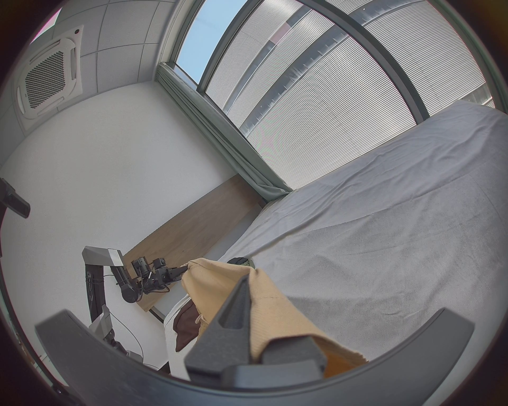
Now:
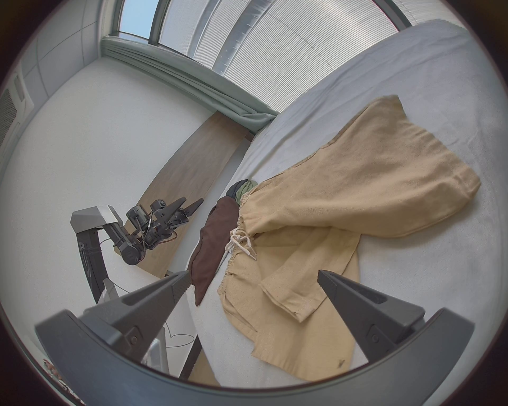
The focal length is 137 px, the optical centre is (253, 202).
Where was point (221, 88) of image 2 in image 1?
[246, 156]
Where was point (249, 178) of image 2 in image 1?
[249, 257]
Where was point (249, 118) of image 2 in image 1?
[265, 189]
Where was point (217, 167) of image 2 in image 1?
[225, 227]
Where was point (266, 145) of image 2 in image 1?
[272, 226]
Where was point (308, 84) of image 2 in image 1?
[322, 170]
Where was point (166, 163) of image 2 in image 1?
[181, 211]
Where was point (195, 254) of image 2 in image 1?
[186, 309]
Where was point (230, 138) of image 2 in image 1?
[244, 202]
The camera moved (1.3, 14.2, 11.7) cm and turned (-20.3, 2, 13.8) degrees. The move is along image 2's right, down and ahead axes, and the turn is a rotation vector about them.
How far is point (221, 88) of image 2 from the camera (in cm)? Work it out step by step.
Same point in image 1: (246, 156)
Lens distortion: too large to triangulate
Estimated depth ≈ 95.4 cm
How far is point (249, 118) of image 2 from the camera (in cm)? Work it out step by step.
Same point in image 1: (265, 189)
Lens distortion: too large to triangulate
Estimated depth ≈ 110.7 cm
